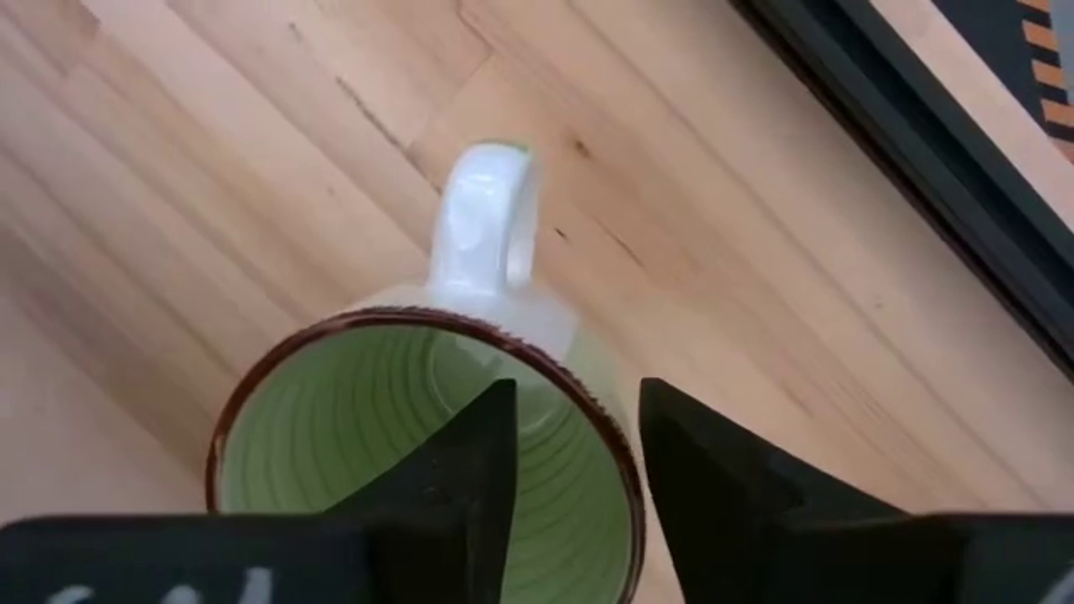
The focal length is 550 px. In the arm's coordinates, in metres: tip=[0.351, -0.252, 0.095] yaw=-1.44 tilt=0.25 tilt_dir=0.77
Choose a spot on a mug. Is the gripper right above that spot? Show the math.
Mug: pixel (286, 470)
Spot straight below the gripper: (601, 313)
Gap right in the image ≈ -0.066 m
Gap up in the image ≈ -0.020 m
Image right, in the arm's axes = (cos(yaw), sin(yaw)) = (cos(-1.44), sin(-1.44)) = (0.130, -0.991)
Image up, in the arm's axes = (-sin(yaw), cos(yaw)) = (0.991, 0.130)
Move = gap right × image right + gap up × image up = -0.066 × (0.130, -0.991) + (-0.020) × (0.991, 0.130) = (-0.028, 0.063) m
Goal = tip + move = (0.351, -0.252) + (-0.028, 0.063) = (0.323, -0.189) m
Distance to move = √((-0.028)² + 0.063²) = 0.069 m
Lined up (within 0.02 m)? 0.069 ≥ 0.02, so no
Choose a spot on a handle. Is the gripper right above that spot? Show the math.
Handle: pixel (487, 229)
Spot straight below the gripper: (601, 313)
Gap right in the image ≈ -0.023 m
Gap up in the image ≈ 0.033 m
Image right, in the arm's axes = (cos(yaw), sin(yaw)) = (cos(-1.44), sin(-1.44)) = (0.130, -0.991)
Image up, in the arm's axes = (-sin(yaw), cos(yaw)) = (0.991, 0.130)
Move = gap right × image right + gap up × image up = -0.023 × (0.130, -0.991) + 0.033 × (0.991, 0.130) = (0.030, 0.027) m
Goal = tip + move = (0.351, -0.252) + (0.030, 0.027) = (0.381, -0.225) m
Distance to move = √(0.030² + 0.027²) = 0.040 m
Lined up (within 0.02 m)? 0.040 ≥ 0.02, so no
